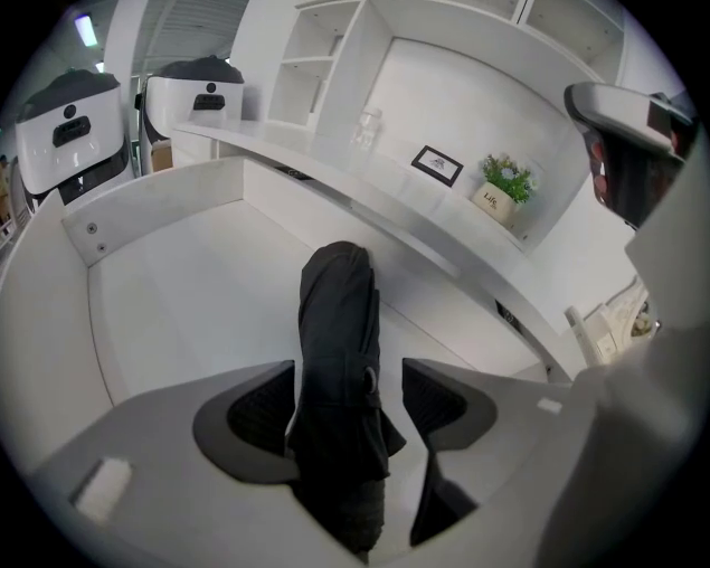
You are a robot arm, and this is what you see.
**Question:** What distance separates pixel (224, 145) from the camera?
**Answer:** Pixel (224, 145) lies at roughly 17.9 centimetres from the camera.

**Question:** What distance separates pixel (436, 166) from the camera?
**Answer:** Pixel (436, 166) lies at roughly 45.3 centimetres from the camera.

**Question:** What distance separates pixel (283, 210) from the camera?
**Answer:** Pixel (283, 210) lies at roughly 22.8 centimetres from the camera.

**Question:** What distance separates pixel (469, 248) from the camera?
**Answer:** Pixel (469, 248) lies at roughly 9.4 centimetres from the camera.

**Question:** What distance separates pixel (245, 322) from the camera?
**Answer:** Pixel (245, 322) lies at roughly 13.9 centimetres from the camera.

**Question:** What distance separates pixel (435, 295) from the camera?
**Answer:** Pixel (435, 295) lies at roughly 18.0 centimetres from the camera.

